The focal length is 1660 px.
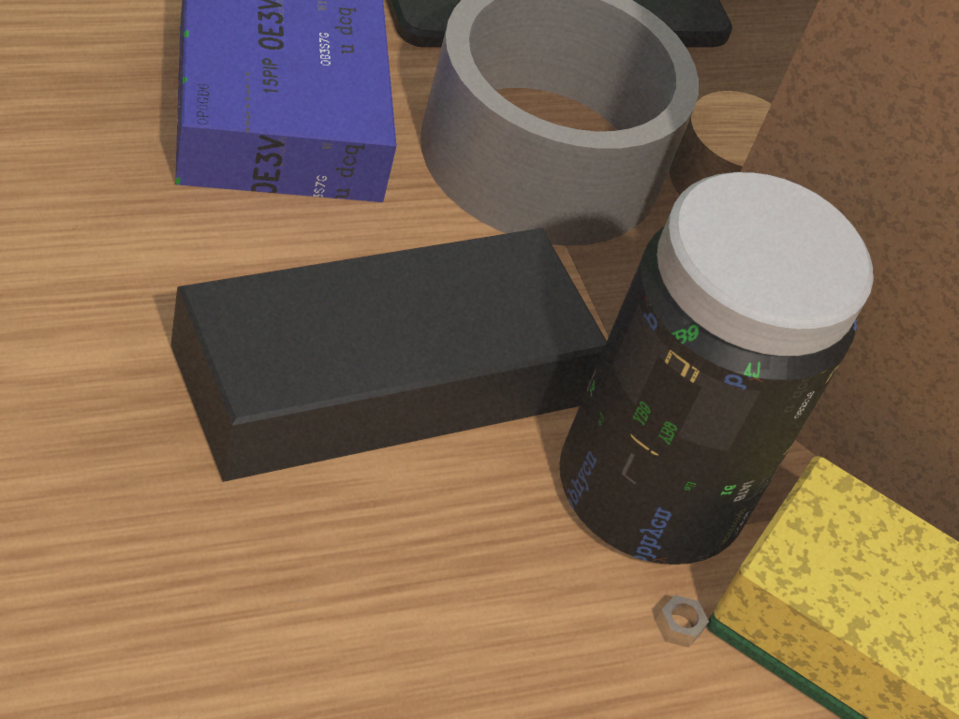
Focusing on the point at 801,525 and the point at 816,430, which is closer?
the point at 801,525

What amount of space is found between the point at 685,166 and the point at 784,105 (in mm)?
128

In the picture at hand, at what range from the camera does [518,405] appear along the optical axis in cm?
53.2

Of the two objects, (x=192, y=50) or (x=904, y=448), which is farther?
(x=192, y=50)

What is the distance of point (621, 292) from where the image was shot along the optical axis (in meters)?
0.59

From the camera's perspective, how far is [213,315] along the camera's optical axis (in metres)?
0.50

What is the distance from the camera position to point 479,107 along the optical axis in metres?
0.56

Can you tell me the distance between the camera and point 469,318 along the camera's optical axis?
522 mm

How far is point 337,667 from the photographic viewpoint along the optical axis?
1.535ft

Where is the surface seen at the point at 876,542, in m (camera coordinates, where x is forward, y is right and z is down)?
(0.494, 0.118, 0.054)

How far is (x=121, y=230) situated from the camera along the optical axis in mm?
556

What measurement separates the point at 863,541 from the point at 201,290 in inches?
8.38

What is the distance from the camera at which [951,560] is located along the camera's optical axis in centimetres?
49.6

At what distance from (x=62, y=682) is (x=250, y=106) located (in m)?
0.21

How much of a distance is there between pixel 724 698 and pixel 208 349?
184 millimetres

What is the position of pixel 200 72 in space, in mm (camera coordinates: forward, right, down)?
(571, -96, -99)

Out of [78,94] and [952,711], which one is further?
[78,94]

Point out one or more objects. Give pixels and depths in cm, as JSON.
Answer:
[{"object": "nut", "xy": [686, 611], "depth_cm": 50.2}, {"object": "block", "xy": [382, 350], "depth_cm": 50.6}]
